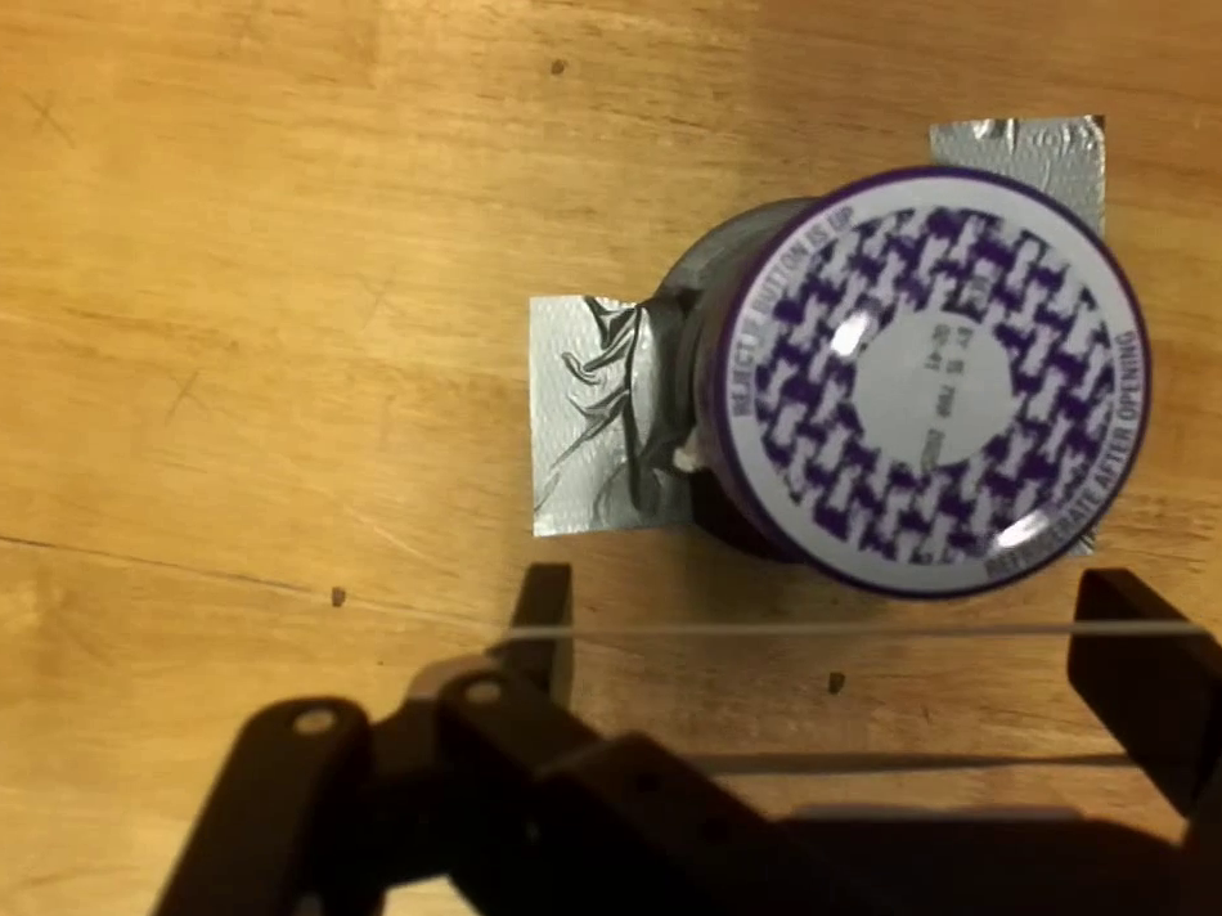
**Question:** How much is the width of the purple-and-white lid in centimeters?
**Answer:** 6.5cm.

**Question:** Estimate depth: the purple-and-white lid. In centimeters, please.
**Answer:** 14.3cm.

